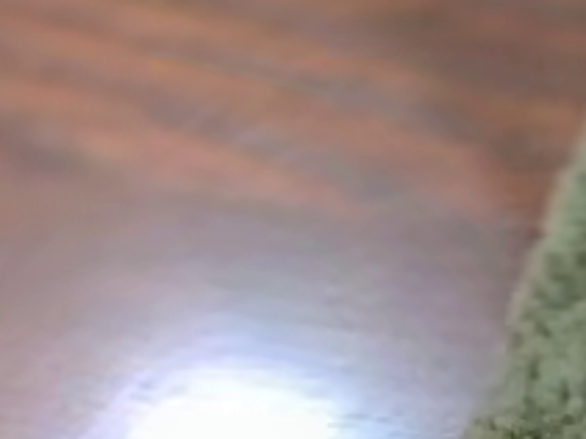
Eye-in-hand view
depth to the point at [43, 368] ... 242 mm.
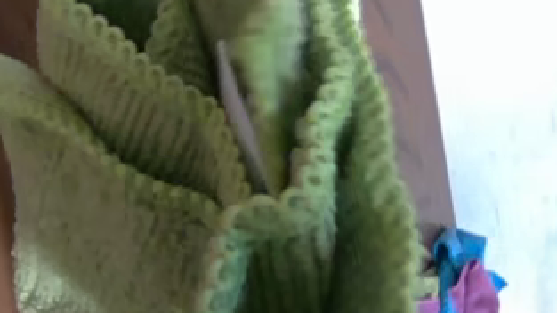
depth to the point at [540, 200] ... 775 mm.
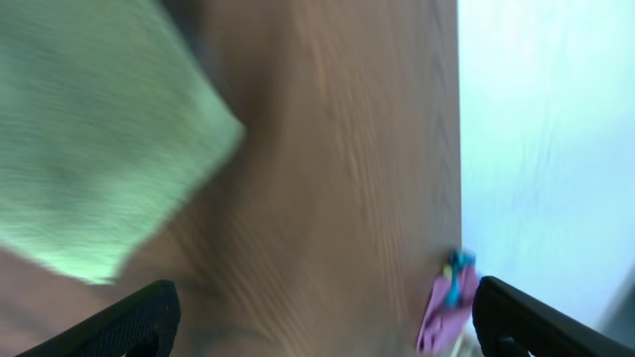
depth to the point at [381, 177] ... 445 mm.
